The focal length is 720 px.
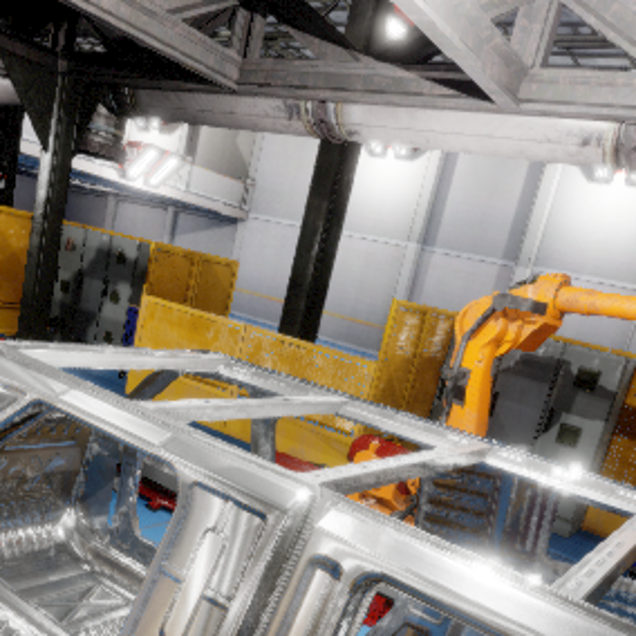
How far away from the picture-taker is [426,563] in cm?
136

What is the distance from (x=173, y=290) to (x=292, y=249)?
18.3 m

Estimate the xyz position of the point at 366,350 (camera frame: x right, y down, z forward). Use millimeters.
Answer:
(1750, 1369, 27053)

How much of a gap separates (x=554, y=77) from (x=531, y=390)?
530 centimetres

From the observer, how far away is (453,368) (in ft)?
15.3

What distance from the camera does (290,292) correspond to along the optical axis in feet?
33.9

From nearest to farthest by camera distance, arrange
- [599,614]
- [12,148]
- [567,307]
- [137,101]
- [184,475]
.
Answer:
[599,614] → [184,475] → [567,307] → [137,101] → [12,148]

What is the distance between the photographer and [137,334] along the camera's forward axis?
10.6m

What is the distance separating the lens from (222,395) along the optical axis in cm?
964

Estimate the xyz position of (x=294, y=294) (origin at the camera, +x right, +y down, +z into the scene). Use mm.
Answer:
(-350, -263, 10293)

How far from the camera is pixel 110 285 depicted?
12850 mm

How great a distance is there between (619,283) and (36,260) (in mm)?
20078

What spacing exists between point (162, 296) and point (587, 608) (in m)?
10.1

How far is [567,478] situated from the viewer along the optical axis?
2537 millimetres

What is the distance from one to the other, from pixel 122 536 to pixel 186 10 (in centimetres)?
323

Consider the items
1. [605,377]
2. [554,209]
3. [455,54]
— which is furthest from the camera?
[554,209]

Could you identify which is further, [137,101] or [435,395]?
[435,395]

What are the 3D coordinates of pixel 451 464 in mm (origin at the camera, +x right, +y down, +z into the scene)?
(443, 500, 2373)

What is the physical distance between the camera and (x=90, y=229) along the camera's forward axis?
1346cm

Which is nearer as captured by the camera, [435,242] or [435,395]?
[435,395]

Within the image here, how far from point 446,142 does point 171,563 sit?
12.0 ft

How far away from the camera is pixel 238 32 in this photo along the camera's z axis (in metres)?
5.30
